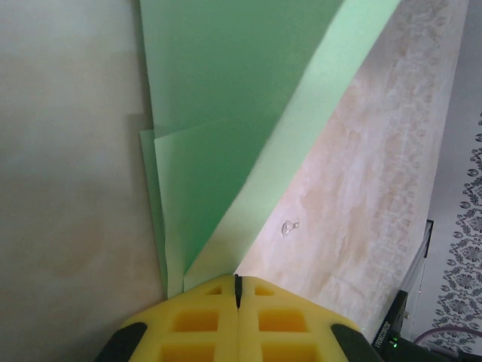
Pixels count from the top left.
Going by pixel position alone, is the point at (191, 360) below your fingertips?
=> yes
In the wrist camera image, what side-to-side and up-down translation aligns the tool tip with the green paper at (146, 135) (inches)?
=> left 0.8 inches; up 2.1 inches
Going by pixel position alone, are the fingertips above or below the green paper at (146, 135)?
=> below
